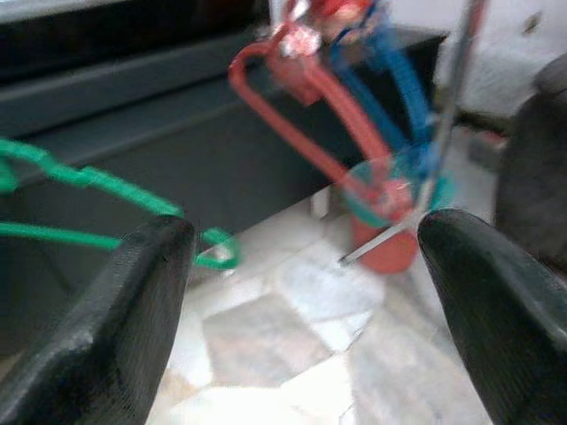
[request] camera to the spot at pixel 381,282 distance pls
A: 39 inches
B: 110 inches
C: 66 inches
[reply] A
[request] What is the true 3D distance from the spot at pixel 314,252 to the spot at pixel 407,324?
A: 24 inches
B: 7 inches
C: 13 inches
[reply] C
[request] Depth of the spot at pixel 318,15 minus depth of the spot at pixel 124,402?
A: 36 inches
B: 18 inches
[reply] A
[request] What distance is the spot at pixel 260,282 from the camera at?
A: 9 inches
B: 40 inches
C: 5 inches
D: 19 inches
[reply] B
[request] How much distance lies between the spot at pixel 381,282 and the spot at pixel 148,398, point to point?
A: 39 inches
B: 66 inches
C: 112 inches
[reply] A
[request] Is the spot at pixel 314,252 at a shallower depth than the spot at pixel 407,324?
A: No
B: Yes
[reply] A
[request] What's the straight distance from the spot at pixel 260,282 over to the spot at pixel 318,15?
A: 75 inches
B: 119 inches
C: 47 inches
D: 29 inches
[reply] D
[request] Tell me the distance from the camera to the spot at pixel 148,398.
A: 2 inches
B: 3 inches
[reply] B
